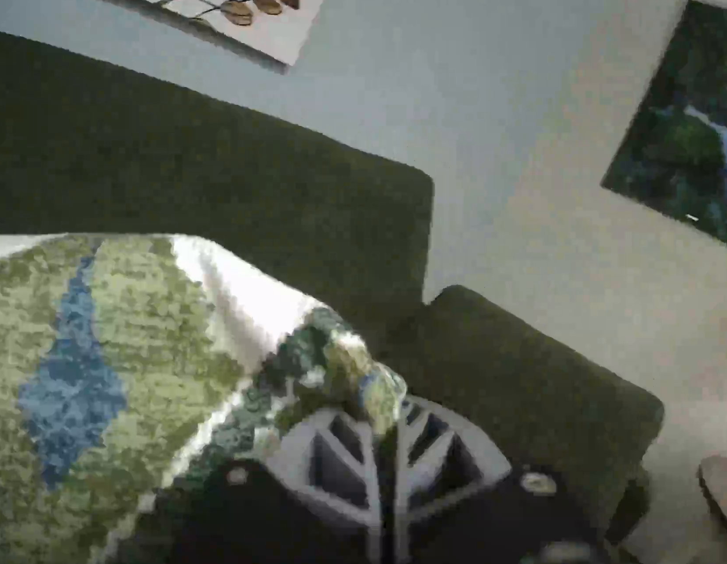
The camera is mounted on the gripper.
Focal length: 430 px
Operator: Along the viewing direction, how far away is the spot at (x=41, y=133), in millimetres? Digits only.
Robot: 429
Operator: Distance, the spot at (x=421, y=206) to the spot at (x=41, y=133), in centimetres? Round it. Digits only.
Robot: 70
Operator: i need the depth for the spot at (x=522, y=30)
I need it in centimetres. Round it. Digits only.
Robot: 133
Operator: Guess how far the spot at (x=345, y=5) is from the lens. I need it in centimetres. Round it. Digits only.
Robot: 94
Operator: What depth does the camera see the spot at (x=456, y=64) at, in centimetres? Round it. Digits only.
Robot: 124
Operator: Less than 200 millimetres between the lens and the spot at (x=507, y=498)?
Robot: Yep
